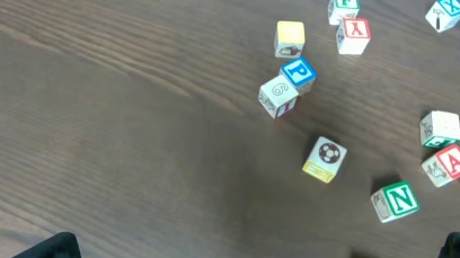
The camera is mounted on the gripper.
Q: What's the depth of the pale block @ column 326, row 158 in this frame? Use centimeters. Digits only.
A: 35.4
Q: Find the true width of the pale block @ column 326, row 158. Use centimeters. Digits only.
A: 2.9
